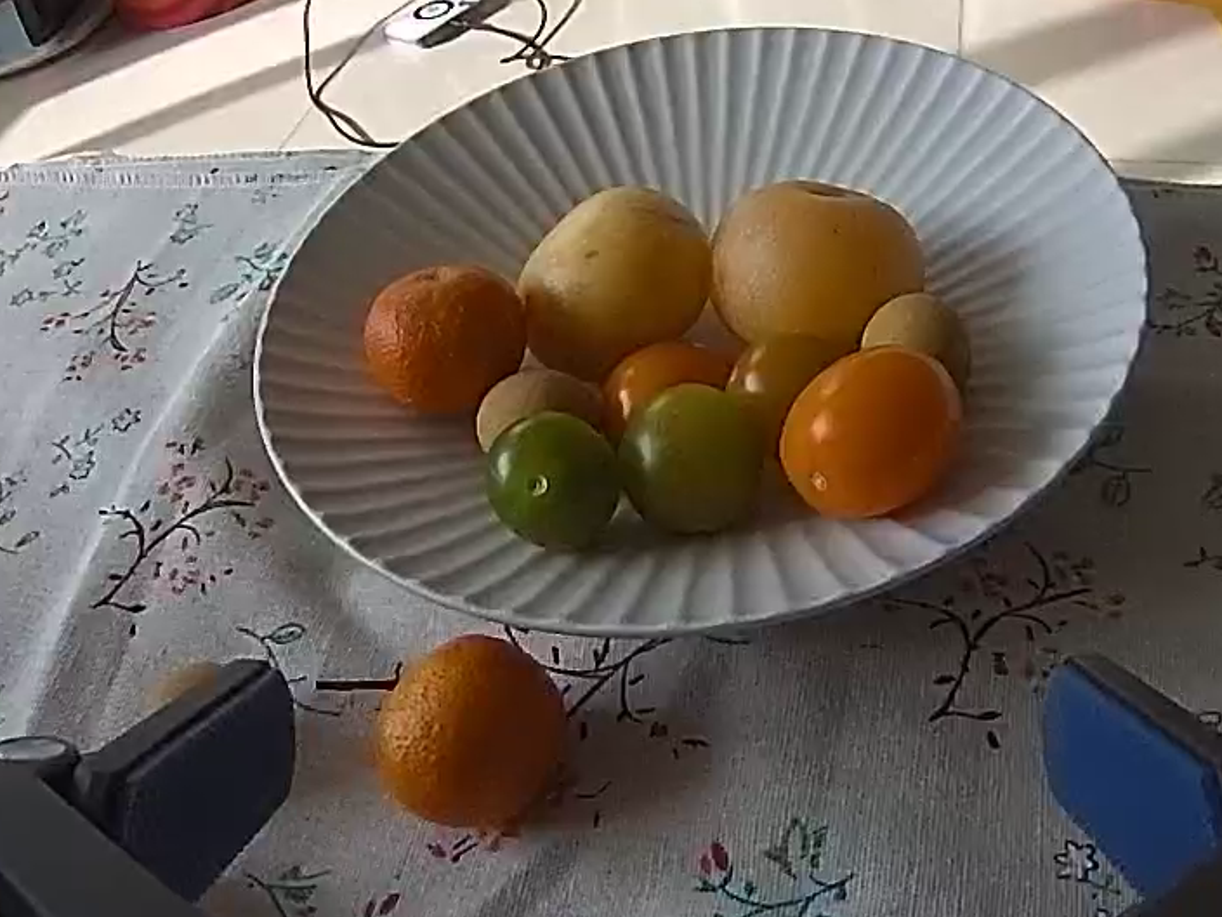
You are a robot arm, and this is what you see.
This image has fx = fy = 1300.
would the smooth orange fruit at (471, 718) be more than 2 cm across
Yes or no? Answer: yes
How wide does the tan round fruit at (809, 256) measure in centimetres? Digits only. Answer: 4.6
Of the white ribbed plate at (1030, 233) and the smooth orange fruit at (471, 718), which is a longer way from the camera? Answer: white ribbed plate
